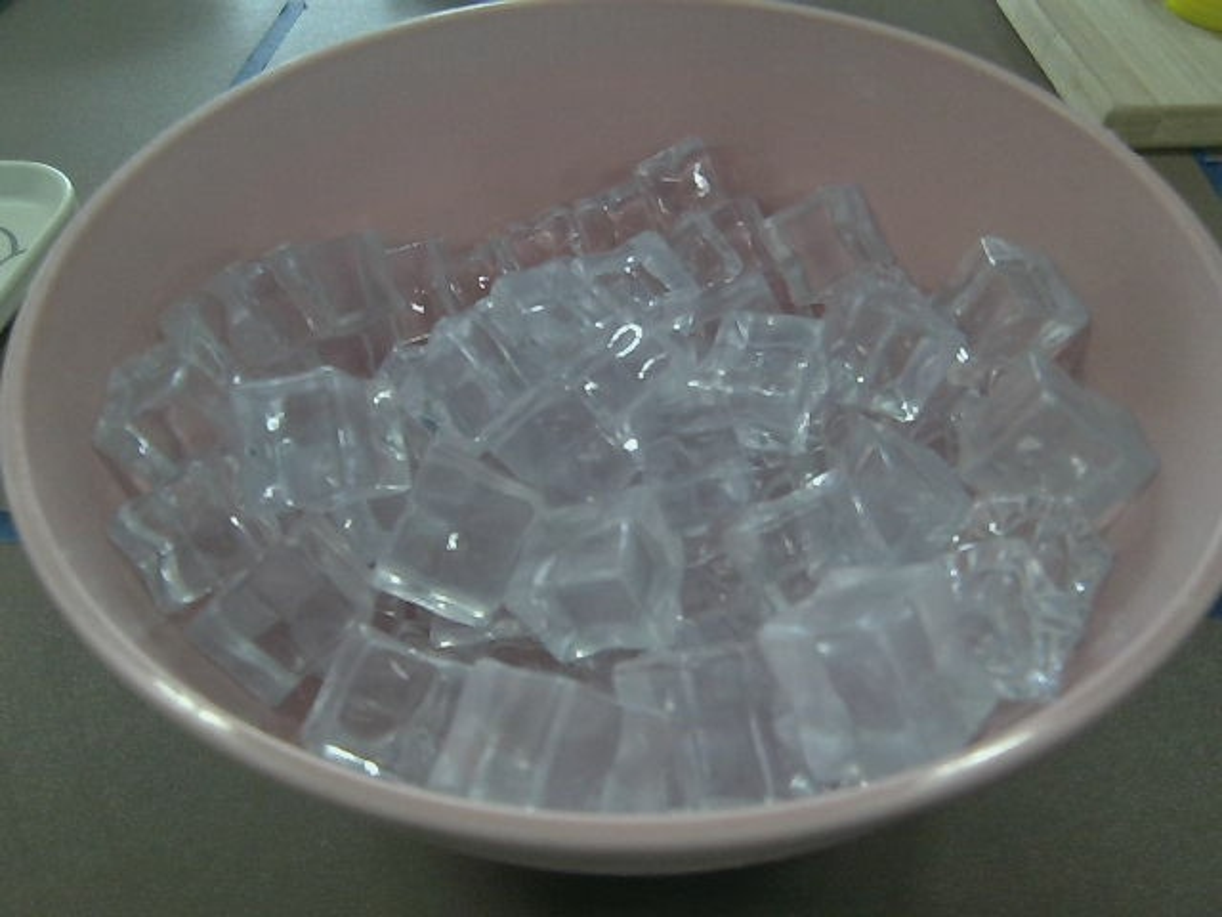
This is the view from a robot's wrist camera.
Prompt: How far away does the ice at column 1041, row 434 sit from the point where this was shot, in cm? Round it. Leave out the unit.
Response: 16

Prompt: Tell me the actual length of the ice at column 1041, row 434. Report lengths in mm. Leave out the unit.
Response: 35

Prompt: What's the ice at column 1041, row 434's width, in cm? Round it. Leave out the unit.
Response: 2

